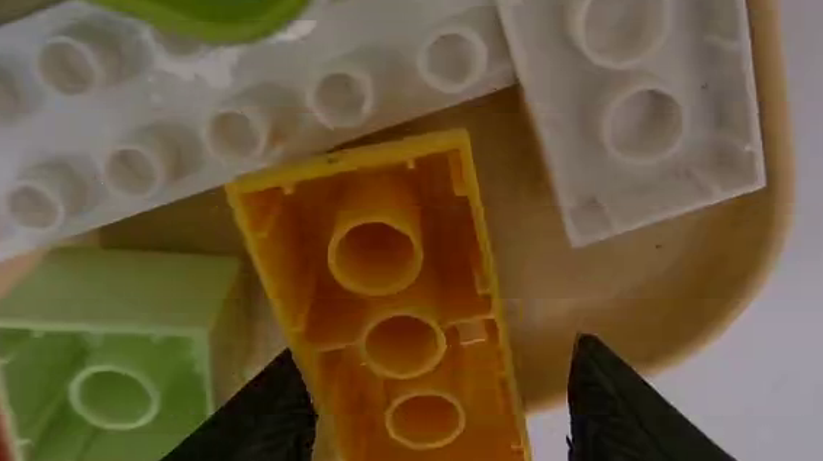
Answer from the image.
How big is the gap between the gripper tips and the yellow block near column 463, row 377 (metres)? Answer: 0.004
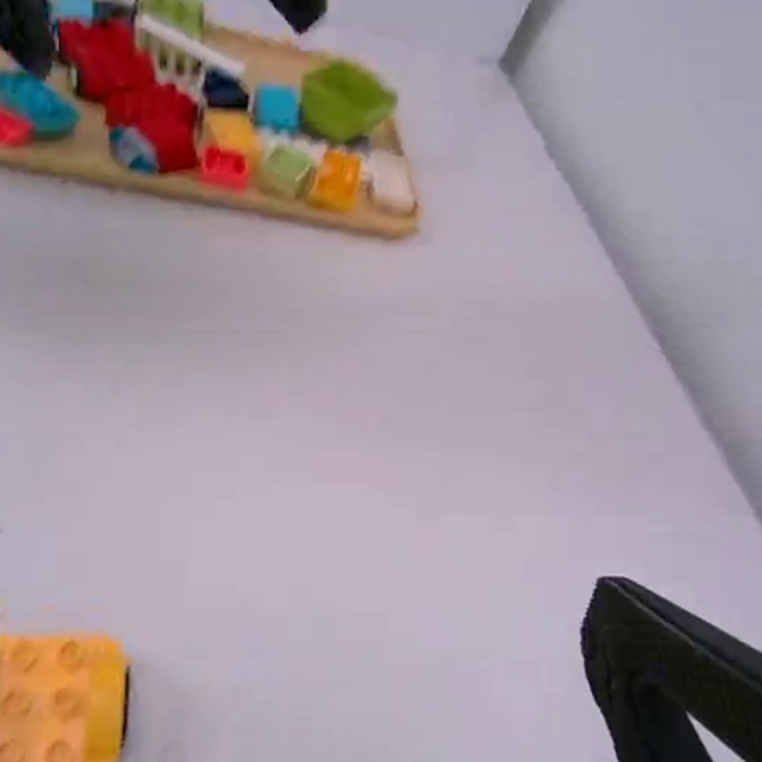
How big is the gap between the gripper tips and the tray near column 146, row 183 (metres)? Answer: 0.382
